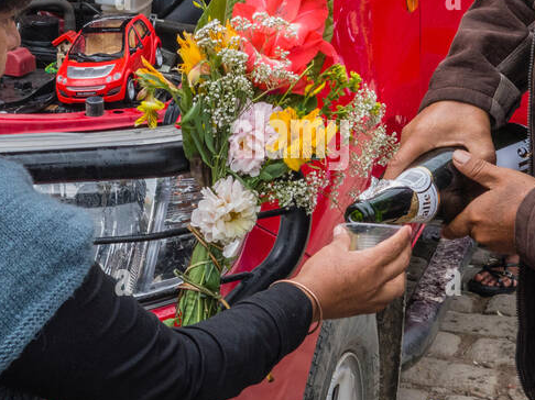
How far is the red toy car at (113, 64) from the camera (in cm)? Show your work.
Edges: (54, 42), (159, 42)
Physical size ≈ 22.5 cm
Size in pixels = 159 − 54 = 105 px
Focal length ≈ 1240 px
Distance = focal length × physical size ÷ size in pixels = 1240 × 22.5 ÷ 105 = 265.7 cm
